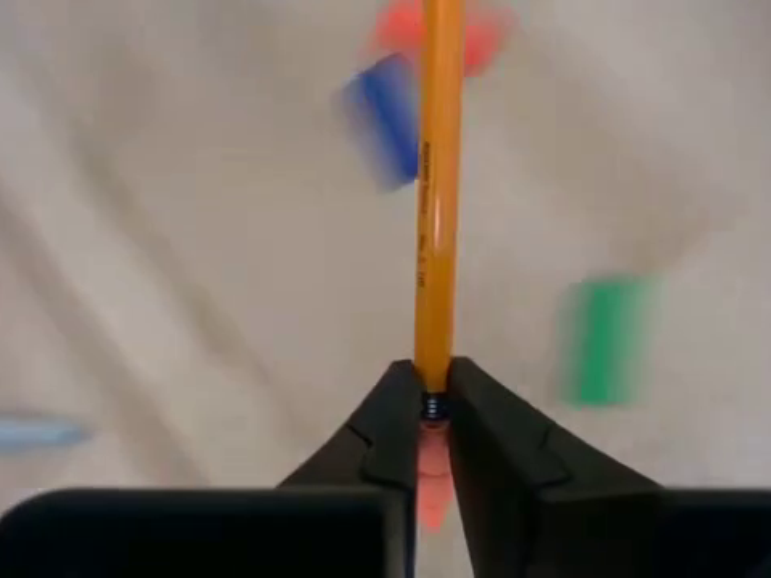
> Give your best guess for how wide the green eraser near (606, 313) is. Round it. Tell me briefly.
3 centimetres
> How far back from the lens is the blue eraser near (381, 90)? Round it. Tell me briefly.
Approximately 23 centimetres.
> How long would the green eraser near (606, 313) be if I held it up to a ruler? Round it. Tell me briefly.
Roughly 5 centimetres.
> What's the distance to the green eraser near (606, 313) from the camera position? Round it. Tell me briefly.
21 centimetres from the camera.
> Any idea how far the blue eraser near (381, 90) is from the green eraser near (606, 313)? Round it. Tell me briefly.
Approximately 13 centimetres.
